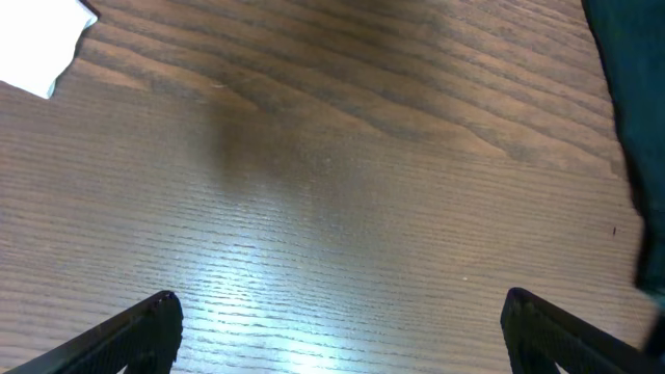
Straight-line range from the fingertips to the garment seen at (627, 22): 27.3 centimetres.
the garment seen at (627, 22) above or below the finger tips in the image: Above.
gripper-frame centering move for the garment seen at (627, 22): Right by 19.4 centimetres, up by 7.3 centimetres.
